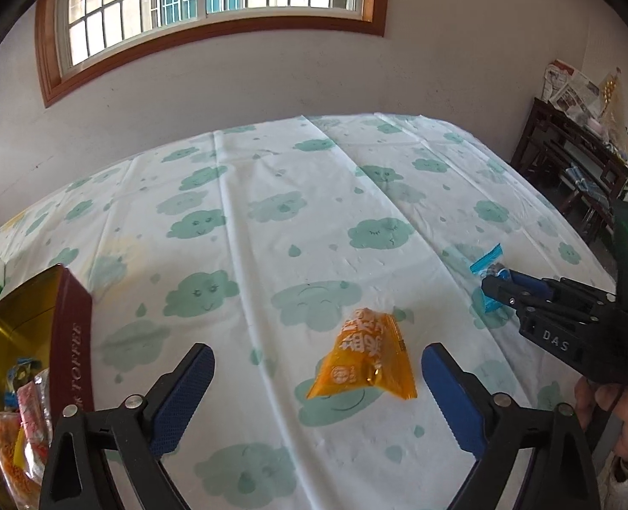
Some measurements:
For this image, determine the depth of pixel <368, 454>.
approximately 12.4 cm
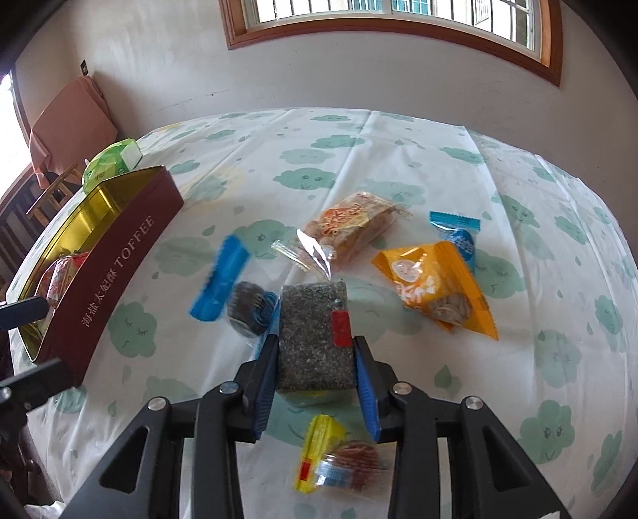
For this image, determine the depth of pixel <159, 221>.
approximately 21.0 cm
